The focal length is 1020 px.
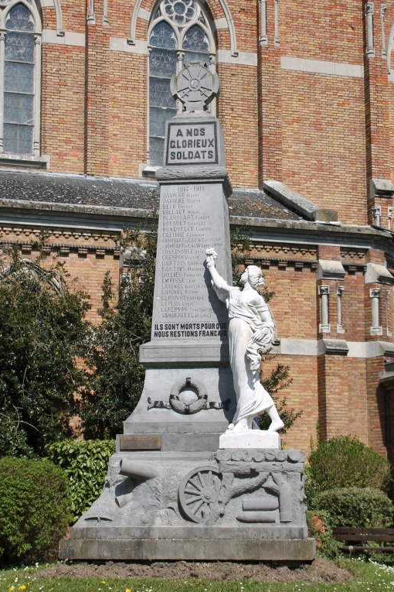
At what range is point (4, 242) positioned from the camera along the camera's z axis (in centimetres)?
2261

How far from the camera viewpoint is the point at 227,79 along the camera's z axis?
28.8 meters

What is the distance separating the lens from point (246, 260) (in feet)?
76.7

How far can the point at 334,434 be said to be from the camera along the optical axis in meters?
24.4

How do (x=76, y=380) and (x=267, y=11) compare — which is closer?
(x=76, y=380)

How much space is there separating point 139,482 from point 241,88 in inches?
735

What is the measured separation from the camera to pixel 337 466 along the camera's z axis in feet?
73.5

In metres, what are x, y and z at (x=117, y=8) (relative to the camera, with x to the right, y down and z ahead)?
(-2.18, -7.90, 28.21)

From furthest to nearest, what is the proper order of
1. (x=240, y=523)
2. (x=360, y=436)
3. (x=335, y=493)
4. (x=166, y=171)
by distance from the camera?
(x=360, y=436), (x=335, y=493), (x=166, y=171), (x=240, y=523)

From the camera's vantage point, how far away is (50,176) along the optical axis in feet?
86.7

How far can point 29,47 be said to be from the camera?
1091 inches

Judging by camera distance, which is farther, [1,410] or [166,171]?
[1,410]

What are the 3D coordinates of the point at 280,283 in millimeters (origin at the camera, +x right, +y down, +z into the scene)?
(2036, -300, 24913)

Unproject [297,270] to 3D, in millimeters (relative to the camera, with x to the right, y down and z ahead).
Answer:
(2448, -624, 25109)

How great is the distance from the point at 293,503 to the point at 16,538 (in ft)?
15.3

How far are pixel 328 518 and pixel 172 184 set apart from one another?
7543mm

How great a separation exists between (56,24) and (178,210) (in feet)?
50.4

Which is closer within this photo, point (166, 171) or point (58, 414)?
point (166, 171)

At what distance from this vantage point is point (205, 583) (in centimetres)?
1090

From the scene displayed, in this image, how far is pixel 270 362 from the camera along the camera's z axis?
2467 cm

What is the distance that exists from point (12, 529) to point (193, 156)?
5.82 m

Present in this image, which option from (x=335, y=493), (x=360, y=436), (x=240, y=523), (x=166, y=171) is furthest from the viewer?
(x=360, y=436)

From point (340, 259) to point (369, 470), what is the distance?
5689mm
